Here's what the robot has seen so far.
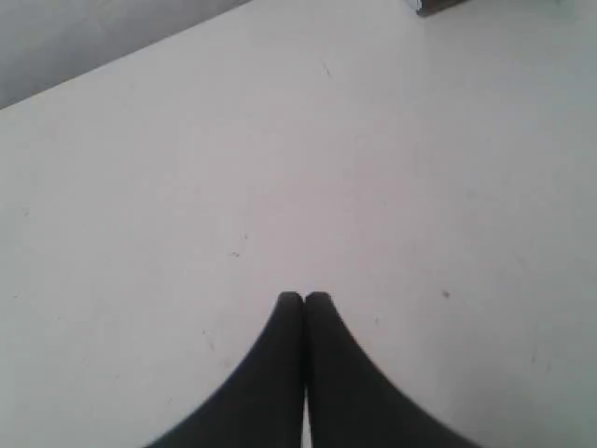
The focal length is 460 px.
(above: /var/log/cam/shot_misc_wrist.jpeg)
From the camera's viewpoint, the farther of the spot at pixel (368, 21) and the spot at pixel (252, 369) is the spot at pixel (368, 21).
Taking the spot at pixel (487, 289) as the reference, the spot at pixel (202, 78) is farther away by 11.2 in.
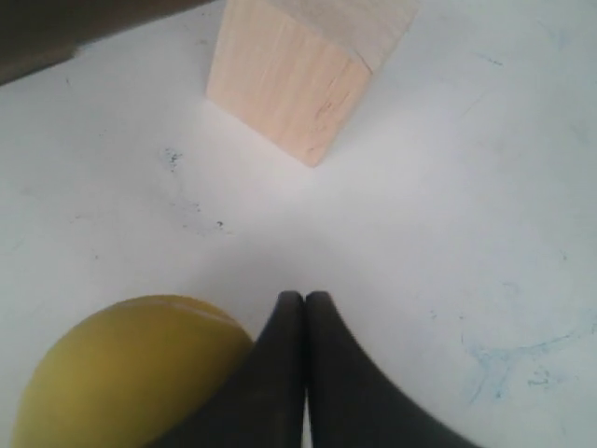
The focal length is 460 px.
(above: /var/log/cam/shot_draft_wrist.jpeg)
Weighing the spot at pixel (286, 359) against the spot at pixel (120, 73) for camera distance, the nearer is the spot at pixel (286, 359).
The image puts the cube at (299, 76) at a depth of 7.0 in.
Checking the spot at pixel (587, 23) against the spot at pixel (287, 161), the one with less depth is the spot at pixel (287, 161).
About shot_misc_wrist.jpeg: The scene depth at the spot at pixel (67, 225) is 16.1 in.
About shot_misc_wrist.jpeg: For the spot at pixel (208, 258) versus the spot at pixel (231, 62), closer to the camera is the spot at pixel (208, 258).
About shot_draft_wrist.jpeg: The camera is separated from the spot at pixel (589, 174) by 10.9 in.
